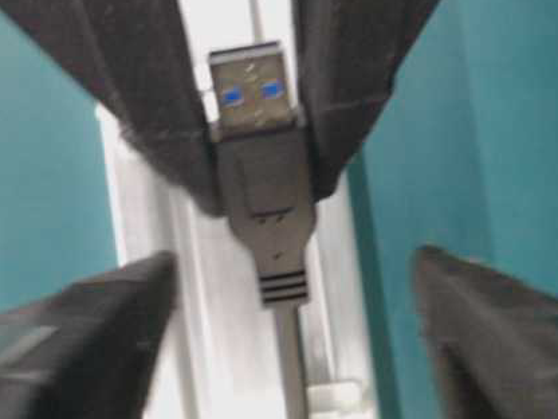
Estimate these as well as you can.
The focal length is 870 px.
Would the surface at <448, 134> be farther from the viewpoint than the surface at <254, 104>?
yes

Depth to the surface at <260, 2>, please. I need it in meters.
0.229 metres

Need the closer of the surface at <66, 49> and the surface at <517, 67> to the camera.
the surface at <66, 49>

I need to know: is the surface at <437, 61> over 0.1 metres from the camera?
yes

